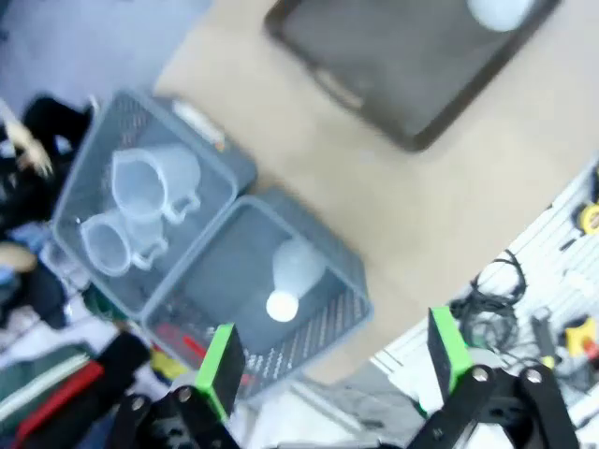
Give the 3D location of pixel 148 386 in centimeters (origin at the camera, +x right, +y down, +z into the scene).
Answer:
(-111.9, 114.5, 212.6)

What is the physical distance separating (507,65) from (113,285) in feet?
2.295

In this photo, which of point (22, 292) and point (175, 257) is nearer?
point (175, 257)

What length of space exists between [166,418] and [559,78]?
0.593m

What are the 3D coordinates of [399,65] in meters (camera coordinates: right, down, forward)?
(0.134, -0.226, 0.416)

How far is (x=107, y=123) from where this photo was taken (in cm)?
40.4

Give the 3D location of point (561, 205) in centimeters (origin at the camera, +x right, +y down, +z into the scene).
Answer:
(53.8, -5.1, 55.9)

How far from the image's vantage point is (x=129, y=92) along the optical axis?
37.1cm

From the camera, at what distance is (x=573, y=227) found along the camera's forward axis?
1.846ft

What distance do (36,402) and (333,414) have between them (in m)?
1.572

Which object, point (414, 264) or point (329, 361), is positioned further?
point (329, 361)

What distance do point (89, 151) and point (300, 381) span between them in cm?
168.6

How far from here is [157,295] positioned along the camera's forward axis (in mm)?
462

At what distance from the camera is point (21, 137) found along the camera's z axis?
985 mm

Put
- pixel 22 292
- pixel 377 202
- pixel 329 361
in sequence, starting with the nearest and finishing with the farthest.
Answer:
pixel 377 202, pixel 329 361, pixel 22 292

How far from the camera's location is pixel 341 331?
1.463ft

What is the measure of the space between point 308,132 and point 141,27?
141.0cm

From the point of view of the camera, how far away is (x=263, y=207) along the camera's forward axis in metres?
0.390

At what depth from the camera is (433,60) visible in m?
0.404

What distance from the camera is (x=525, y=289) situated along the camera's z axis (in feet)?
2.035

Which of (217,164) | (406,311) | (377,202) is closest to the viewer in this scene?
(217,164)

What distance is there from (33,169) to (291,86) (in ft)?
3.487
